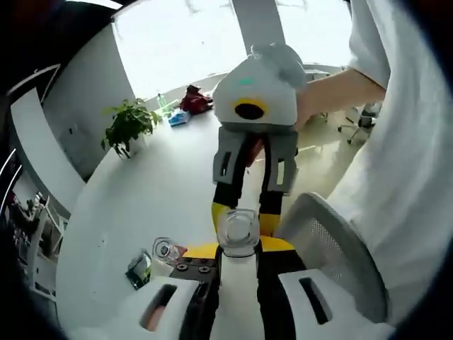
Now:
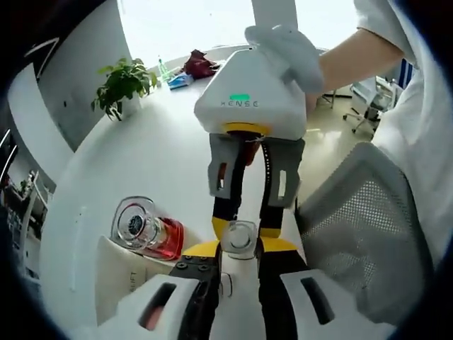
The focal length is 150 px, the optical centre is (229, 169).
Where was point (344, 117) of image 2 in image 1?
[339, 129]
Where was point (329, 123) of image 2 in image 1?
[325, 137]
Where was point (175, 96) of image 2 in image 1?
[175, 133]
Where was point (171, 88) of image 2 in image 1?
[172, 125]
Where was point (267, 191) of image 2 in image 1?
moved
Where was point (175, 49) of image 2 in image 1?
[173, 79]
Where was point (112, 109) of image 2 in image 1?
[120, 148]
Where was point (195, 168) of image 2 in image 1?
[196, 207]
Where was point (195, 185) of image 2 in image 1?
[196, 220]
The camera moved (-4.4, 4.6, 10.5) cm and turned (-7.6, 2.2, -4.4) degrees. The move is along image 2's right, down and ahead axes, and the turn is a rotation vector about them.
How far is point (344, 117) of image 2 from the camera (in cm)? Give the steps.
Match in image 1: (339, 129)
Lens distortion: too large to triangulate
Estimated depth ≈ 161.0 cm
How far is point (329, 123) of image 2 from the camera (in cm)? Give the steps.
Match in image 1: (325, 137)
Lens distortion: too large to triangulate
Estimated depth ≈ 159.9 cm
